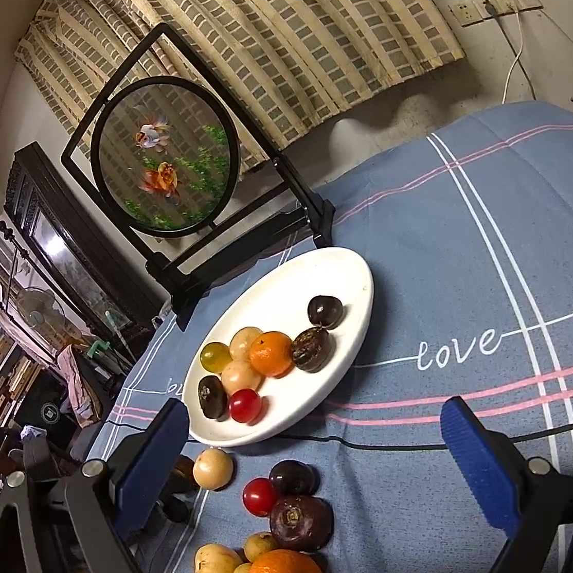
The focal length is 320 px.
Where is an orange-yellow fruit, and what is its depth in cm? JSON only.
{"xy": [270, 351], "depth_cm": 29.1}
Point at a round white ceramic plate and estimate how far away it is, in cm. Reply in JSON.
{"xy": [273, 304], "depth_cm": 40.7}
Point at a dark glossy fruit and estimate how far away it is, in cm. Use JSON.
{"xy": [299, 520], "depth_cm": 16.9}
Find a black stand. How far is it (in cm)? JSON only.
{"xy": [314, 212], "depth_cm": 46.9}
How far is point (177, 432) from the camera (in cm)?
9.5
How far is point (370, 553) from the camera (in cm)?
14.3
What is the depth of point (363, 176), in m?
0.538
